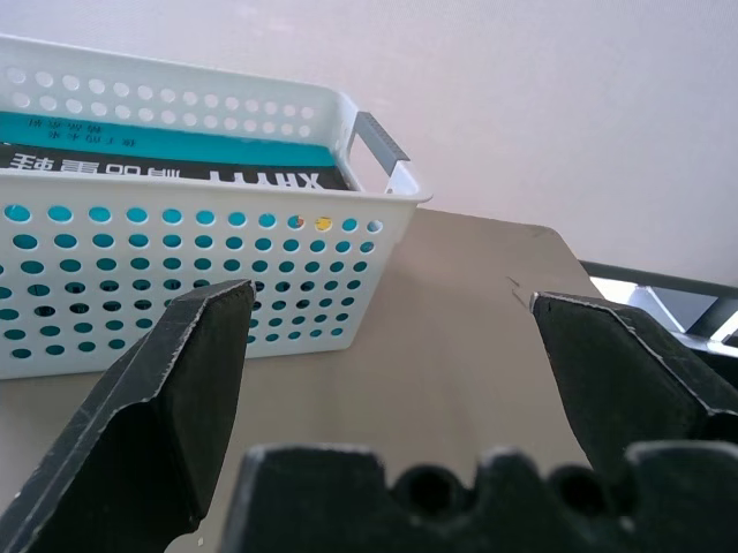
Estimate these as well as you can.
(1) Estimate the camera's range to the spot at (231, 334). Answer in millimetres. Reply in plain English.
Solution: The distance from the camera to the spot at (231, 334) is 84 mm.
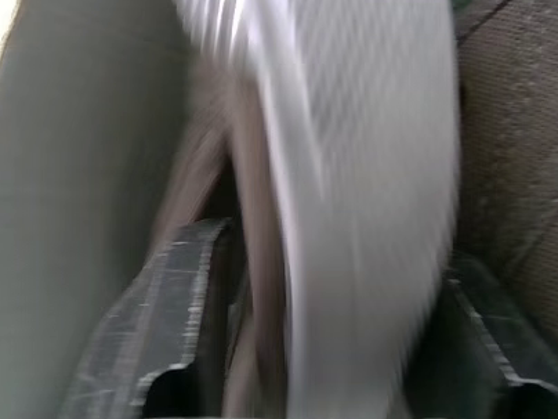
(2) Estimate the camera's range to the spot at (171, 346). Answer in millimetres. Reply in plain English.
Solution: The distance from the camera to the spot at (171, 346) is 61 mm.
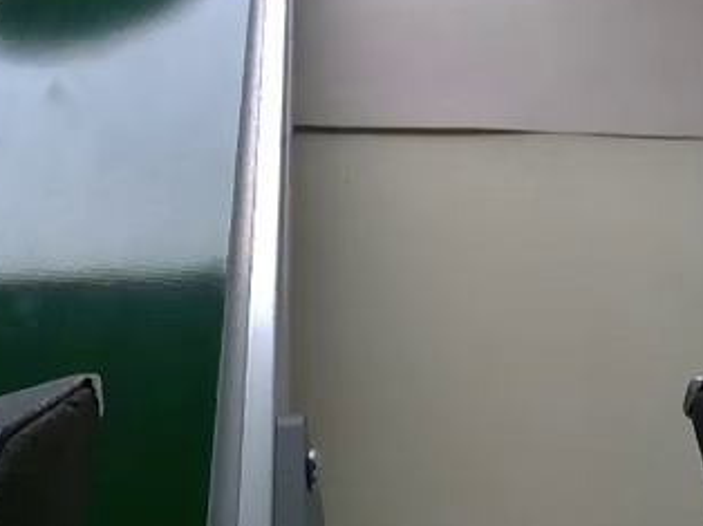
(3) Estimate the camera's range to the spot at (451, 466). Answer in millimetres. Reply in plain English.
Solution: The distance from the camera to the spot at (451, 466) is 216 mm.
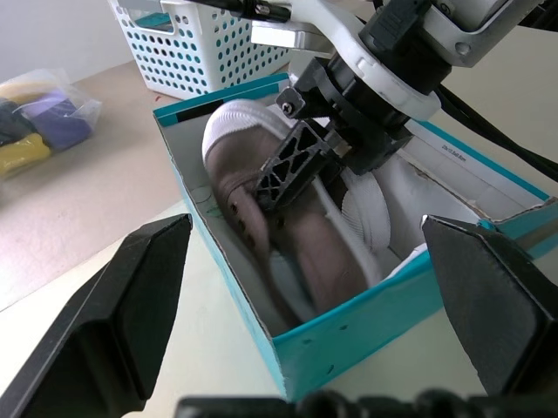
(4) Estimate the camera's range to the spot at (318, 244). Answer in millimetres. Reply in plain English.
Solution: The distance from the camera to the spot at (318, 244) is 198 mm.
